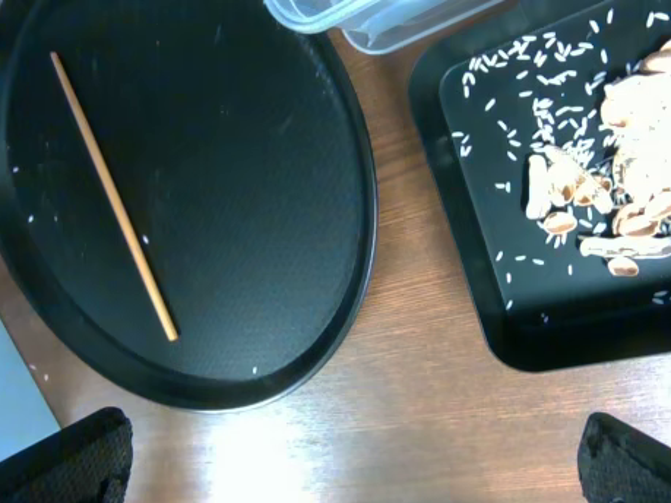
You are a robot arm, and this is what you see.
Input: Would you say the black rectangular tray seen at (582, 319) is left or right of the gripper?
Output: right
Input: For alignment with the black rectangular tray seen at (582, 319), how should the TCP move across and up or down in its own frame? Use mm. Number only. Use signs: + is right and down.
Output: [138, 80]
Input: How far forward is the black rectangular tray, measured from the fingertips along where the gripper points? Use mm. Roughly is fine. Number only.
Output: 176
